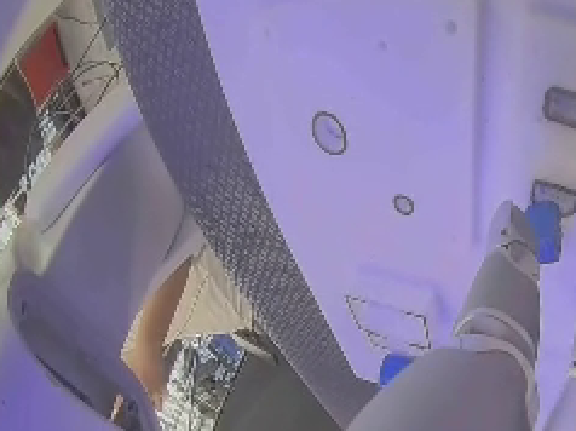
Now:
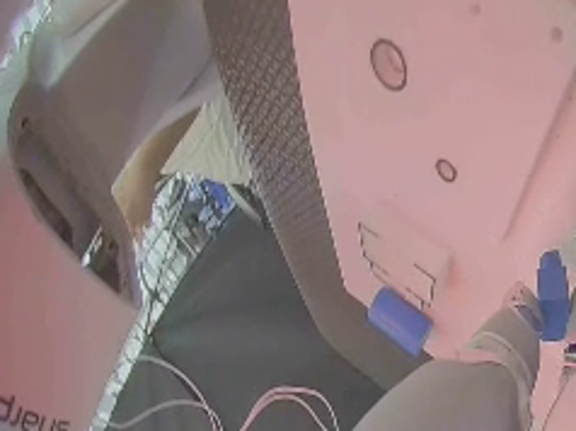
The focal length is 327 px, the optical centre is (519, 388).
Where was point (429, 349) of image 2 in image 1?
hidden
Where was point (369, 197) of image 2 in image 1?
[348, 269]
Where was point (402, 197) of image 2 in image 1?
[377, 253]
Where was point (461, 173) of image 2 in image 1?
[416, 200]
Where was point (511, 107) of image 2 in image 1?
[438, 113]
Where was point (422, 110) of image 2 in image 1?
[367, 159]
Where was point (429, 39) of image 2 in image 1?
[354, 92]
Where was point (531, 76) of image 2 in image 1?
[444, 75]
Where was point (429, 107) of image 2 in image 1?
[372, 153]
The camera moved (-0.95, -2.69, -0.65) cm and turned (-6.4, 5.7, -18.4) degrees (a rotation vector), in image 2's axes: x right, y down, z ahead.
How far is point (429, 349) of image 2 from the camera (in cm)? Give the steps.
In image 1: hidden, so can't triangulate
Depth by eye ≈ 37.6 cm
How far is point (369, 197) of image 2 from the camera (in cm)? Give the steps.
In image 1: (348, 269)
Lens distortion: too large to triangulate
Depth by eye ≈ 21.1 cm
